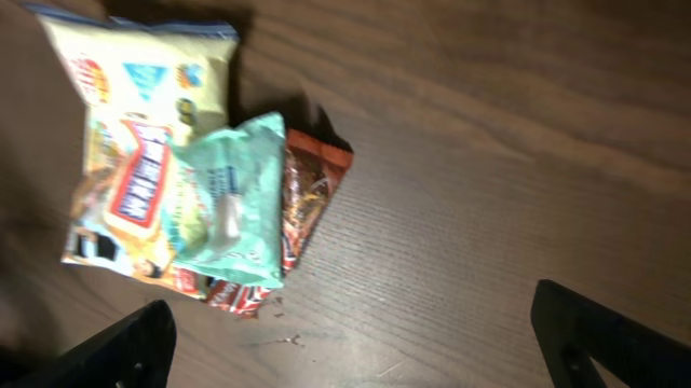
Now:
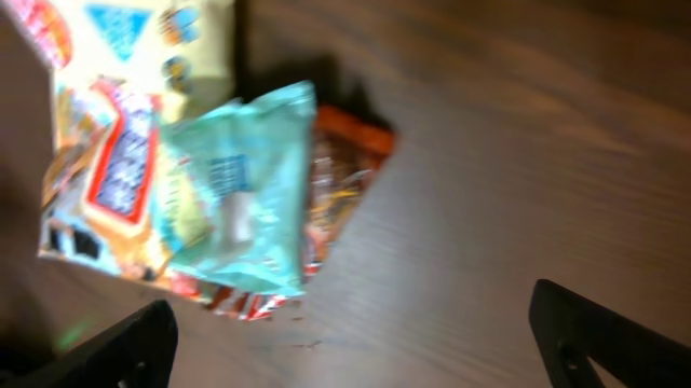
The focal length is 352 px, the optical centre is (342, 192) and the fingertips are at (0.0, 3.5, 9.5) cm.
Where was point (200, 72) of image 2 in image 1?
[203, 108]
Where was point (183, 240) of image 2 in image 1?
[185, 242]
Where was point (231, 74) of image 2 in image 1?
[225, 110]
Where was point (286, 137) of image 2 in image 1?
[266, 152]
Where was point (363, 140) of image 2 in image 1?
[326, 155]
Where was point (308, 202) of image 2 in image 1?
[283, 203]
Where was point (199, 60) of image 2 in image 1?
[202, 100]
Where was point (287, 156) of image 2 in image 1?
[267, 167]
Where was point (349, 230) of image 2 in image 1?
[319, 231]
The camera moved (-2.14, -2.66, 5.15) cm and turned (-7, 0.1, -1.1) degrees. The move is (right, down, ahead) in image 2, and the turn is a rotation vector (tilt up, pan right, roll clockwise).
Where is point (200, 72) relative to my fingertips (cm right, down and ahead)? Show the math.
In image 1: (203, 108)
Lens distortion: small
Corrected for the turn = (203, 108) rotated by (7, -0.1, 1.1) degrees = (199, 58)
Shift in y = 58 - 72 = -14 px
Pixels from centre = 58 - 192 = -134 px
Depth = (focal length * move down - pixels from centre * move ahead) / shift = (352 * (-2.66) - (-134) * 5.15) / (-14) = (-936.32 - (-690.1)) / (-14) = -246.22 / (-14) = 17.6 cm
Right of the camera = (x - centre x) * depth / focal length = (200 - 342) * 17.6 / 352 = -7.1 cm
Down from the camera = (y - centre y) * depth / focal length = (72 - 192) * 17.6 / 352 = -6.0 cm
From the fingertips = (right, down, depth) - fingertips = (-7.1, -6.0, 17.6) - (0.0, 3.5, 9.5) = (-7.1, -9.5, 8.1) cm
Between the fingers? no
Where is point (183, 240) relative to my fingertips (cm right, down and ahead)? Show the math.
In image 1: (185, 242)
Lens distortion: small
Corrected for the turn = (185, 242) rotated by (7, -0.1, 1.1) degrees = (185, 196)
Shift in y = 196 - 240 = -44 px
Pixels from centre = 196 - 192 = 4 px
Depth = (focal length * move down - pixels from centre * move ahead) / shift = (352 * (-2.66) - 4 * 5.15) / (-44) = (-936.32 - 20.6) / (-44) = -956.92 / (-44) = 21.7 cm
Right of the camera ~ -10.0 cm
Down from the camera ~ 3.0 cm
From the fingertips = (right, down, depth) - fingertips = (-10.0, 3.0, 21.7) - (0.0, 3.5, 9.5) = (-10.0, -0.5, 12.2) cm
Between the fingers? no
